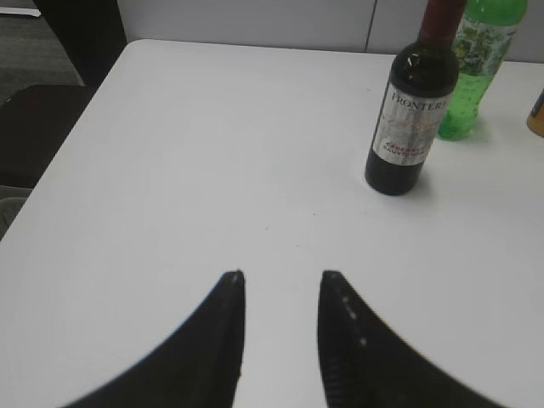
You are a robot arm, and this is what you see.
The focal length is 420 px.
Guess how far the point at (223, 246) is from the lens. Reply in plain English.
The camera is 41.2 centimetres from the point at (223, 246).
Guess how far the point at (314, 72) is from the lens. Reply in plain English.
The camera is 64.3 centimetres from the point at (314, 72).
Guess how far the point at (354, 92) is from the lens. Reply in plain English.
The camera is 60.8 centimetres from the point at (354, 92).
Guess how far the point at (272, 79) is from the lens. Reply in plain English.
The camera is 62.7 centimetres from the point at (272, 79).
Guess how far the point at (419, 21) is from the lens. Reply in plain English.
The camera is 65.0 centimetres from the point at (419, 21).
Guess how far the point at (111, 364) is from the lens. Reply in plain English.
The camera is 33.1 centimetres from the point at (111, 364).
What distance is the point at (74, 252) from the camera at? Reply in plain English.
40.5 centimetres or so.
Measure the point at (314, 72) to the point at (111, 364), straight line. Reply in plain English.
Somewhere around 48.4 centimetres.
